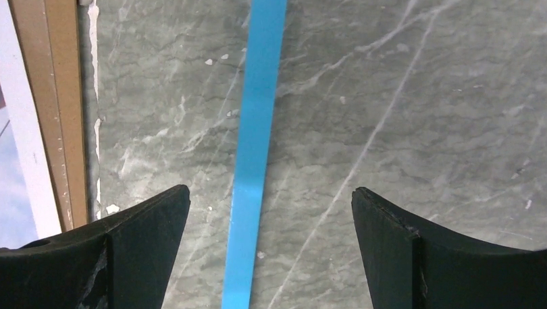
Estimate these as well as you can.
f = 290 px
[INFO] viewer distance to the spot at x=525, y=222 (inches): 9.6
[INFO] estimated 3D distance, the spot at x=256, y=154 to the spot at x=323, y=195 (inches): 2.3
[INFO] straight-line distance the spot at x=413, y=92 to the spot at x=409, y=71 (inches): 0.6
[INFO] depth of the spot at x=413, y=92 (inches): 8.2
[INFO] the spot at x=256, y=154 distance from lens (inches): 8.1
